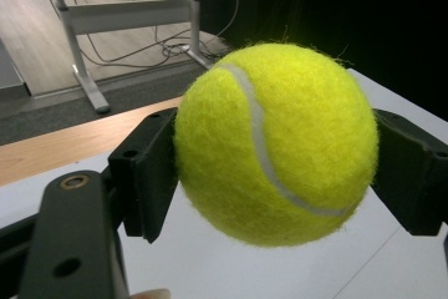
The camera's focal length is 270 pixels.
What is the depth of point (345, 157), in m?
0.062
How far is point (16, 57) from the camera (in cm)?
176.2
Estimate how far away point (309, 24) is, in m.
1.501
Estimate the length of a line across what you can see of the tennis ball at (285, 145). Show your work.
True span ≈ 5.4 cm
Endpoints: (176, 145), (377, 145)
Span in pixels = 377 − 176 = 201 px
